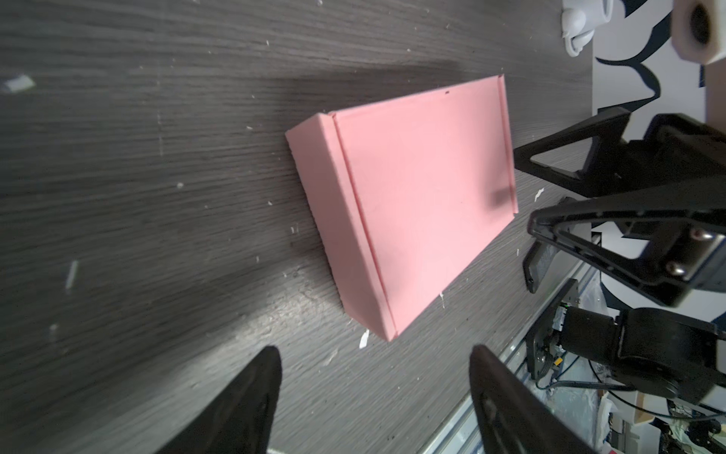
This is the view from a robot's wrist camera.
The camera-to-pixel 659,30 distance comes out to 17.7 inches.
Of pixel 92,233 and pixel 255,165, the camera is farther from pixel 255,165.
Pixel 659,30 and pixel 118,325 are 30.9 inches apart.
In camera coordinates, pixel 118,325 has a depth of 3.7 inches.
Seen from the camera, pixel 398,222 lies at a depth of 4.9 inches.
